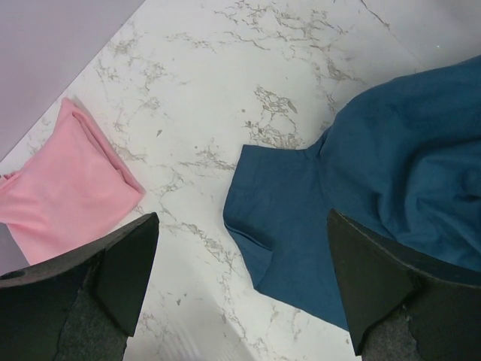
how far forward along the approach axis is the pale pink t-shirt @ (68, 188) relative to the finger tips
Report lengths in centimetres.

18.5 cm

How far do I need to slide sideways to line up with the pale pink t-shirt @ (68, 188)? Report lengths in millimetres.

left: 257 mm

